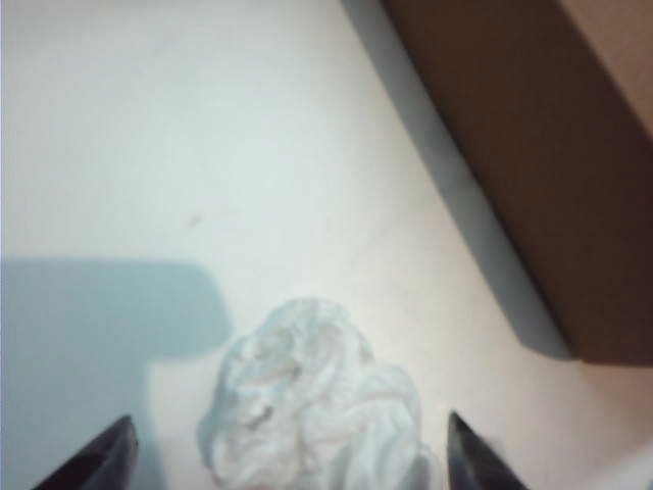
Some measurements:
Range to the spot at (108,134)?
Looks like 13.6 cm.
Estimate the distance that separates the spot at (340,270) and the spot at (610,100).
~7.8 cm
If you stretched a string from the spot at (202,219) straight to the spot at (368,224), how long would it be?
approx 4.9 cm
